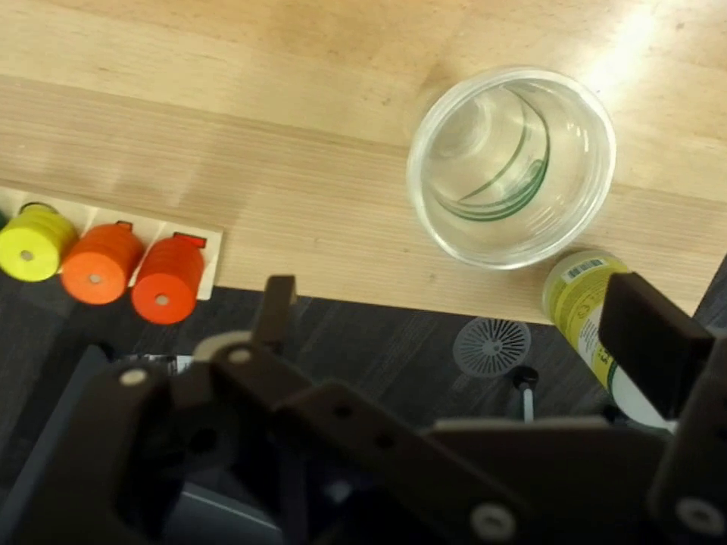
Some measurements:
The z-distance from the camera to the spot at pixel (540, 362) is 165.3 cm.
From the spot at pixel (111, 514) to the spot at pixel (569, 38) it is 37.4 cm.
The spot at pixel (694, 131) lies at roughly 39.8 cm from the camera.
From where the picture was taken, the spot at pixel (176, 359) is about 147.8 cm away.
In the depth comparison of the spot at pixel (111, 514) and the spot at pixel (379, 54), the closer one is the spot at pixel (111, 514).
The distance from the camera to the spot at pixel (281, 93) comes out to 34.8 cm.
